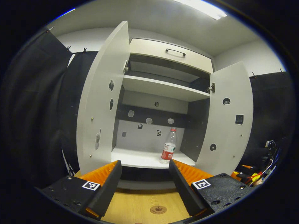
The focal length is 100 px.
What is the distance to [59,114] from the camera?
623 mm

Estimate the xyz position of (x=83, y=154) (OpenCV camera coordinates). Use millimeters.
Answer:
(-121, 89, 139)

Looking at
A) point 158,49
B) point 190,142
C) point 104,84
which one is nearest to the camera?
point 104,84

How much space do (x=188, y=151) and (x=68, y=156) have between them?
1.040 meters

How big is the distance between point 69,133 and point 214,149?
41.15 inches

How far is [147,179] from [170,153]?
284 mm

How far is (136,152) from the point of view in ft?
1.948

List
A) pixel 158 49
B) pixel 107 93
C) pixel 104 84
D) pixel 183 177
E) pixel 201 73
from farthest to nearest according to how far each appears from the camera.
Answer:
pixel 201 73 > pixel 158 49 > pixel 107 93 > pixel 104 84 > pixel 183 177

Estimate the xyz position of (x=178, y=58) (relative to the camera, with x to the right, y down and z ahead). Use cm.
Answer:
(16.1, -32.8, 44.5)

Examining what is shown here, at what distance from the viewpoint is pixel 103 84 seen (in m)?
0.203

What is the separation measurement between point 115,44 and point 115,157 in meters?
0.541

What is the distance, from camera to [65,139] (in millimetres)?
622

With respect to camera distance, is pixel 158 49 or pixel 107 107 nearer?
pixel 107 107

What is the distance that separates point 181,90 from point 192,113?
261 mm

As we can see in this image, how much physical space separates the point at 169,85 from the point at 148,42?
31.0 cm

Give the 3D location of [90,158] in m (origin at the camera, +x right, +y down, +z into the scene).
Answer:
(-0.129, 0.116, 0.168)

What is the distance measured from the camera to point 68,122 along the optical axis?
65.5 centimetres

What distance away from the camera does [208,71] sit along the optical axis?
1.524ft

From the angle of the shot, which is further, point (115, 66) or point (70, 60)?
point (70, 60)

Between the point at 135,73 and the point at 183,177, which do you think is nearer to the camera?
the point at 183,177

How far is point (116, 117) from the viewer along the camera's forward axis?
0.562 m

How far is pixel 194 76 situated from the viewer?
589 mm

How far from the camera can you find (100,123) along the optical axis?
0.228m
